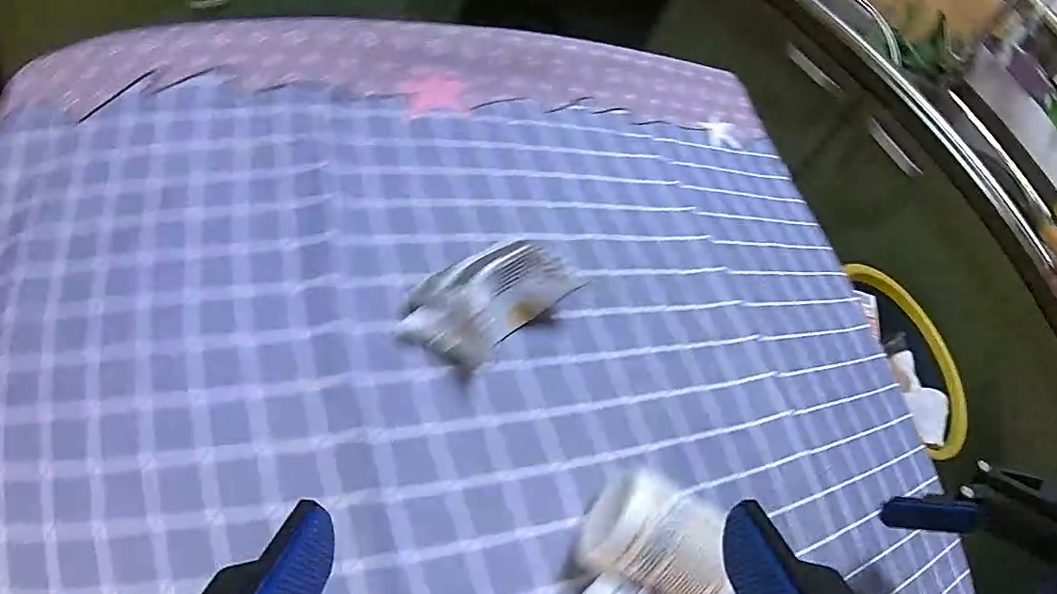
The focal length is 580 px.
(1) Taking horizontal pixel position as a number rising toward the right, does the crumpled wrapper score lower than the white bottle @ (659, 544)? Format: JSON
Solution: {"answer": "yes"}
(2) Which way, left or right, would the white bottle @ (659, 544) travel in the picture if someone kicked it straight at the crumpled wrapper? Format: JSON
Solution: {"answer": "left"}
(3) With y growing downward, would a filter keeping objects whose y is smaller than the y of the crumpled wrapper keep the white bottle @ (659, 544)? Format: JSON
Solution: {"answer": "no"}
